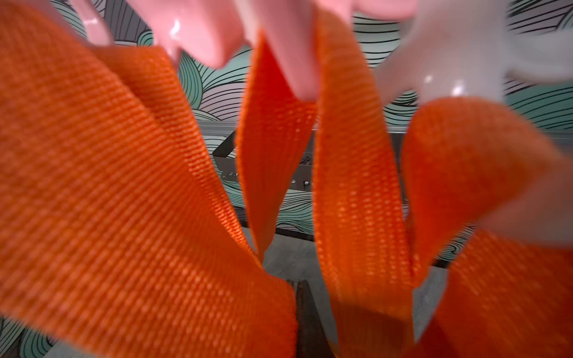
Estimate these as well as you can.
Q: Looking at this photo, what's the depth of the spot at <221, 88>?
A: 0.518 m.
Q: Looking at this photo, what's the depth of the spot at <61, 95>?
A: 0.049 m.
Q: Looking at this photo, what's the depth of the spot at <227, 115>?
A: 0.561 m.
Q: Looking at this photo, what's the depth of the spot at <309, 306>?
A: 0.075 m.
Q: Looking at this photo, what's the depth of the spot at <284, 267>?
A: 0.641 m.
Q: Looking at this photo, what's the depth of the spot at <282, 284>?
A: 0.078 m.
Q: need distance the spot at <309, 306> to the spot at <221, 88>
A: 0.545 m.
